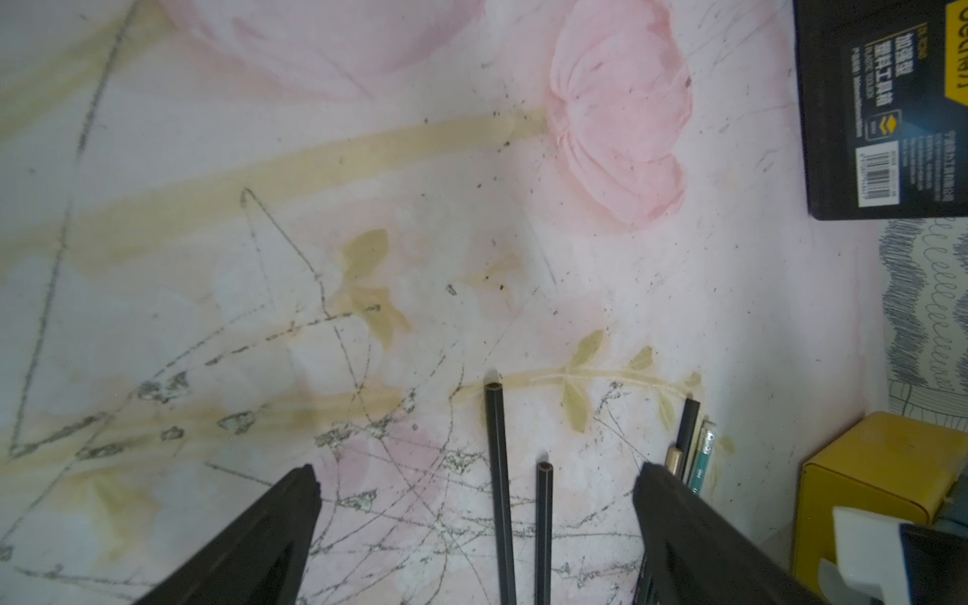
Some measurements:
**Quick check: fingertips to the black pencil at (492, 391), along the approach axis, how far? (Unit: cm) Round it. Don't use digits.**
Four centimetres.

